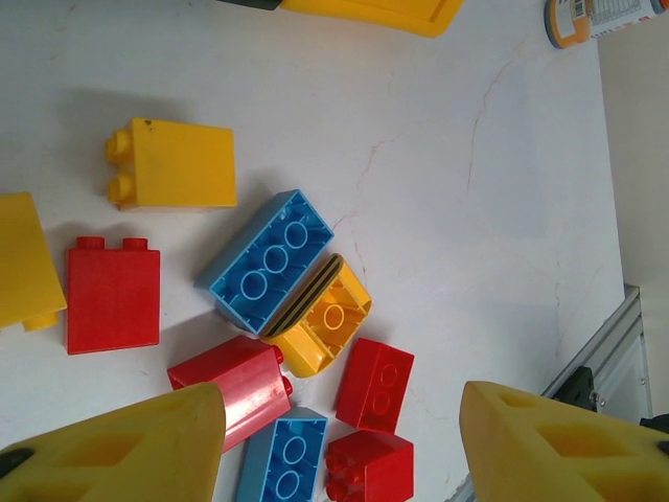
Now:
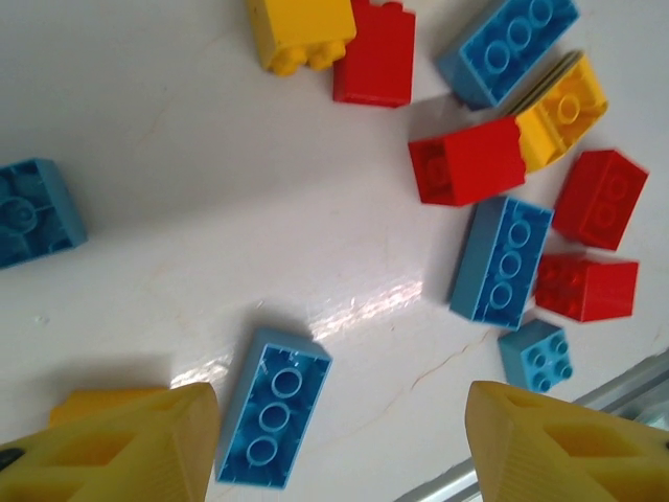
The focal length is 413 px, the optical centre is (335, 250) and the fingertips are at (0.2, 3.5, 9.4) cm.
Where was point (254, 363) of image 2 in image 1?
out of view
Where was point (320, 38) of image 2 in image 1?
[24, 318]
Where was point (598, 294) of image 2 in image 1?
[378, 488]
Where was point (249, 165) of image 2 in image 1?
out of view
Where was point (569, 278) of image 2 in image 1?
[351, 477]
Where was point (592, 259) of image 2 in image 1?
[369, 456]
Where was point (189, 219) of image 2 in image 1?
out of view
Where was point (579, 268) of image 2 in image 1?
[359, 466]
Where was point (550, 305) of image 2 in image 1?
[339, 499]
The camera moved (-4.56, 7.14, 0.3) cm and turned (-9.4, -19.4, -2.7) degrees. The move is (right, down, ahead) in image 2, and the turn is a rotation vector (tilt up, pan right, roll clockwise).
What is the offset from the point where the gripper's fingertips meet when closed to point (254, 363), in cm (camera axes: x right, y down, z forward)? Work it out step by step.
Match in image 1: out of view, so can't triangulate
Estimated depth ≈ 17.3 cm
Right of the camera = (x − centre x) × depth / focal length = (254 − 335) × 17.3 / 413 = -3.4 cm
Down from the camera = (y − centre y) × depth / focal length = (363 − 250) × 17.3 / 413 = 4.7 cm
From the fingertips = (right, down, depth) − fingertips = (-3.4, 4.7, 17.3) − (0.2, 3.5, 9.4) = (-3.6, 1.2, 7.9) cm
Between the fingers? no
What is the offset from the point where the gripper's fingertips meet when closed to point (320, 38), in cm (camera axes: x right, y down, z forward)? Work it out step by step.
Match in image 1: (24, 318)
Lens distortion: small
With the camera's turn undone = (24, 318) rotated by (9.4, 19.4, 2.7) degrees = (205, 234)
Shift in y = 234 − 38 = 196 px
Pixels from centre = 234 − 250 = -16 px
Depth = (focal length × move down − pixels from centre × move ahead) / shift = (413 × 7.14 − (-16) × 0.3) / 196 = (2948.82 − (-4.8)) / 196 = 2953.62 / 196 = 15.1 cm
Right of the camera = (x − centre x) × depth / focal length = (320 − 335) × 15.1 / 413 = -0.5 cm
Down from the camera = (y − centre y) × depth / focal length = (38 − 250) × 15.1 / 413 = -7.8 cm
From the fingertips = (right, down, depth) − fingertips = (-0.5, -7.8, 15.1) − (0.2, 3.5, 9.4) = (-0.7, -11.3, 5.7) cm
Between the fingers? no
